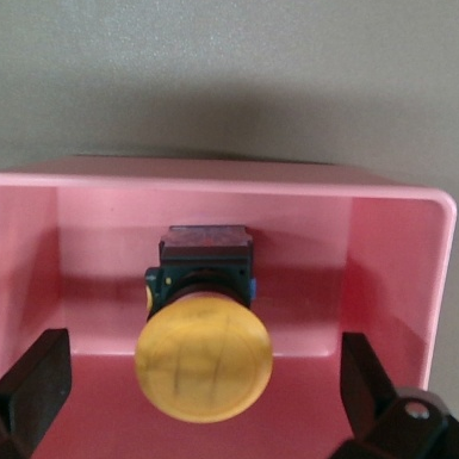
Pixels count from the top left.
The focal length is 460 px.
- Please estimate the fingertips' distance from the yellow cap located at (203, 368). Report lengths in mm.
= 40
